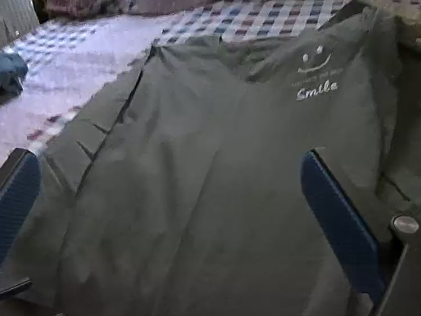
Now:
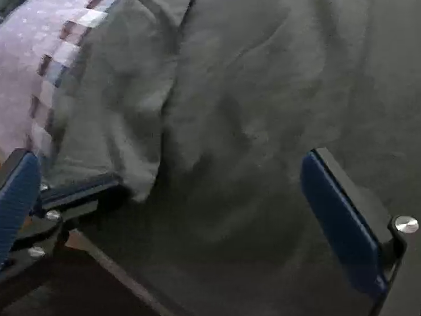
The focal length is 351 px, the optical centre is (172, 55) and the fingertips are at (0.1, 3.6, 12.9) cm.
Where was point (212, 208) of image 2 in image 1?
[97, 306]
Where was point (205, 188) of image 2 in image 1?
[91, 295]
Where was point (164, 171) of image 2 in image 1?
[60, 289]
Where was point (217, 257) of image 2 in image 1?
out of view
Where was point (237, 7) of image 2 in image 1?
[118, 180]
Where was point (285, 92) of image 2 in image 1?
[141, 241]
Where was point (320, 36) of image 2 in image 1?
[167, 207]
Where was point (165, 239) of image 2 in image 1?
out of view
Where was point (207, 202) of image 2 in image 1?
[93, 303]
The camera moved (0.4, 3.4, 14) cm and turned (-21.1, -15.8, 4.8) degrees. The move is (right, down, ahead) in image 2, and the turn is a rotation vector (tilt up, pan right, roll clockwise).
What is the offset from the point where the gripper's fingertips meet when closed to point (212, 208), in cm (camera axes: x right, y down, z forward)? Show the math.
Match in image 1: (97, 306)
Lens distortion: too large to triangulate
Depth by eye ≈ 19.3 cm
Right of the camera ≈ 2.4 cm
Down from the camera ≈ 9.1 cm
From the fingertips = (right, down, depth) - fingertips = (2.4, 9.1, 19.3) - (0.1, 3.6, 12.9) = (2.3, 5.5, 6.4) cm
Between the fingers? no
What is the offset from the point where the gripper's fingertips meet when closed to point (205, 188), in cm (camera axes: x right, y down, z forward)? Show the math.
Match in image 1: (91, 295)
Lens distortion: too large to triangulate
Depth by eye ≈ 20.0 cm
Right of the camera ≈ 2.0 cm
Down from the camera ≈ 8.1 cm
From the fingertips = (right, down, depth) - fingertips = (2.0, 8.1, 20.0) - (0.1, 3.6, 12.9) = (1.9, 4.5, 7.1) cm
Between the fingers? no
